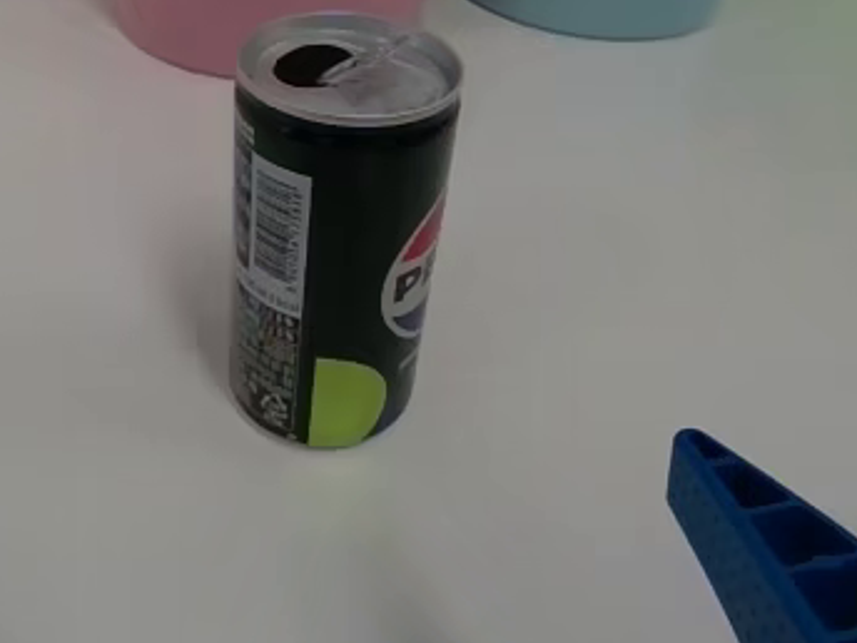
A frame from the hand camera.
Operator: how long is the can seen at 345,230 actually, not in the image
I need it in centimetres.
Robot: 11.4cm
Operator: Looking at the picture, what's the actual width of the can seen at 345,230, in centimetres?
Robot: 5.0cm
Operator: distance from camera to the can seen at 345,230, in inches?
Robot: 8.6in
